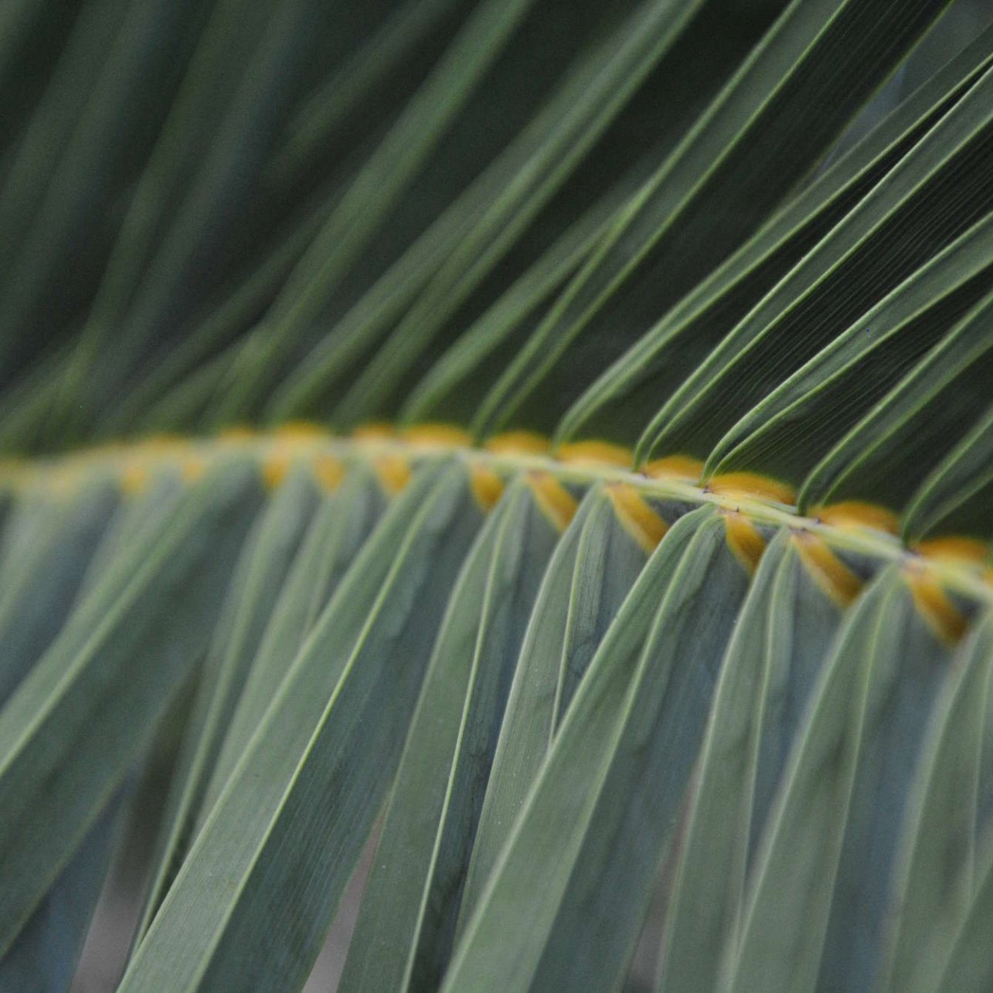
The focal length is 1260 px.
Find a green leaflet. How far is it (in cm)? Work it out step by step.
Pixel: (314, 763)
Endpoints: (202, 986), (460, 465)
Size in pixels = sqrt((460 - 202)**2 + (986 - 465)**2) = 581 px
Real size ~ 11.0 cm
Distance from the camera = focal length * real size / size in pixels = 1260 * 11.0 / 581 = 23.9 cm
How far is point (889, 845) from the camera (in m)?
0.24
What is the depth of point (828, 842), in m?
0.22
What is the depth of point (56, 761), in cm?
26.8
